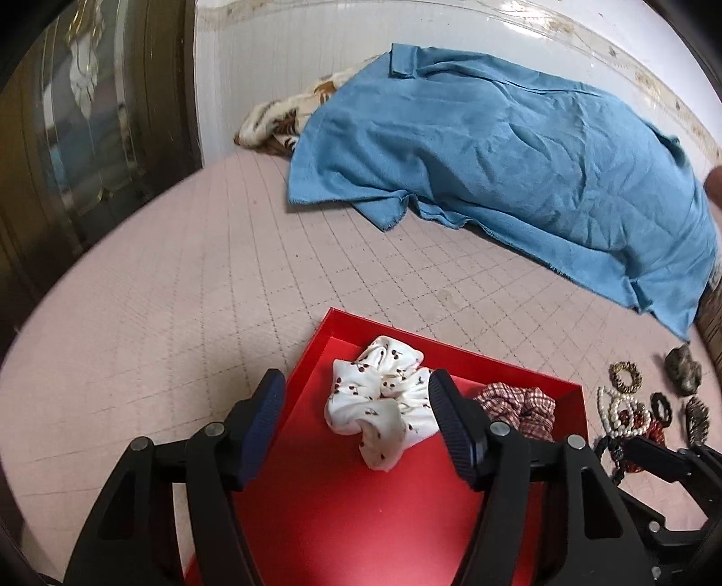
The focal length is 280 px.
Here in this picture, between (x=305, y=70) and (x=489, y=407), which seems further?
(x=305, y=70)

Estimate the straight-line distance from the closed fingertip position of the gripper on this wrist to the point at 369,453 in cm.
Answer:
5.8

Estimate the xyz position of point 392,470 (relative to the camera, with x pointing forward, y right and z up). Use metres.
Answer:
(0.159, 0.023, -0.112)

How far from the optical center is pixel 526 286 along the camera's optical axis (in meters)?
0.324

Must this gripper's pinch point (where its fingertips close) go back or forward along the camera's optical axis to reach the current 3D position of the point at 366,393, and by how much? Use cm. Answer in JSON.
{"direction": "forward", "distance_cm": 3.1}

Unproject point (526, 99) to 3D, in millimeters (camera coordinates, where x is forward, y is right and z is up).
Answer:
(383, 353, 425)

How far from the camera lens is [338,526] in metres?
0.129

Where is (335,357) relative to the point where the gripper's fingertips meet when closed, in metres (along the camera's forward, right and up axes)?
(0.089, -0.019, -0.010)

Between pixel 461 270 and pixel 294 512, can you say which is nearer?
pixel 294 512

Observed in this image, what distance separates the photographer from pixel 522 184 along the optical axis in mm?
350

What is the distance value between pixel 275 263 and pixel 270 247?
35mm

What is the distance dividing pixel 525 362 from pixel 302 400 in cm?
21.4

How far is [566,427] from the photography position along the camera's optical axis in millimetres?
171

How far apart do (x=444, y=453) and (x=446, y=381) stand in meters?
0.106

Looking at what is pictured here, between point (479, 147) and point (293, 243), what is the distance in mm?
317

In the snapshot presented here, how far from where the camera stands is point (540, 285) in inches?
13.01

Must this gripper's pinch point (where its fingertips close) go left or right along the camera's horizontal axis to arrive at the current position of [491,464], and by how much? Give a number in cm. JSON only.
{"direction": "right", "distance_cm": 3.8}

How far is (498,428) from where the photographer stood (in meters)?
0.072

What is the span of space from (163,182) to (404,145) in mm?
823

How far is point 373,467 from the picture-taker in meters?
0.148

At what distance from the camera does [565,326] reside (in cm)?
27.7

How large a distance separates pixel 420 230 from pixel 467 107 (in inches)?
10.93

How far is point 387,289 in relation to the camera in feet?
0.958

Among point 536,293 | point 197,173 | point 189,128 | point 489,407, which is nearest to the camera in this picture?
point 489,407

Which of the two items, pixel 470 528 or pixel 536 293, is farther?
pixel 536 293

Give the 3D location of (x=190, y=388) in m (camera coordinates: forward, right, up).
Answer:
(0.184, -0.135, -0.069)

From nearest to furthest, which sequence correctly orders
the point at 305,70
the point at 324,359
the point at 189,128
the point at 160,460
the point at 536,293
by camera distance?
the point at 160,460
the point at 324,359
the point at 536,293
the point at 305,70
the point at 189,128
